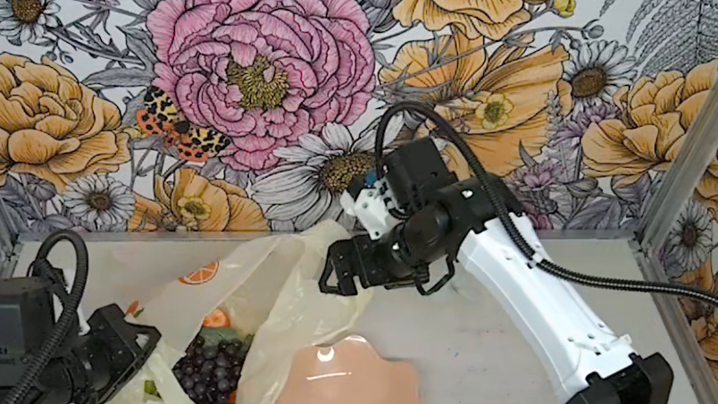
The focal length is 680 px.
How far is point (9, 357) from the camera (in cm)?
56.6
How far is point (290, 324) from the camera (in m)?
0.92
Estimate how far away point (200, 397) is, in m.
0.98
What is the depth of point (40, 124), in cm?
111.0
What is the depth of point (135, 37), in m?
1.00
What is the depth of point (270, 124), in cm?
110.9
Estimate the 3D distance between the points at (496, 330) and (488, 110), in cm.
35.7
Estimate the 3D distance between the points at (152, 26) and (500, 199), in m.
0.60
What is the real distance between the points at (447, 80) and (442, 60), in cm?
3.9
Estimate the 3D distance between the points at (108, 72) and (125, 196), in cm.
24.7
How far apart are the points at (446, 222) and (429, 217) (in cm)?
1.8
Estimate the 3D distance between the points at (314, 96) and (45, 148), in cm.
46.3
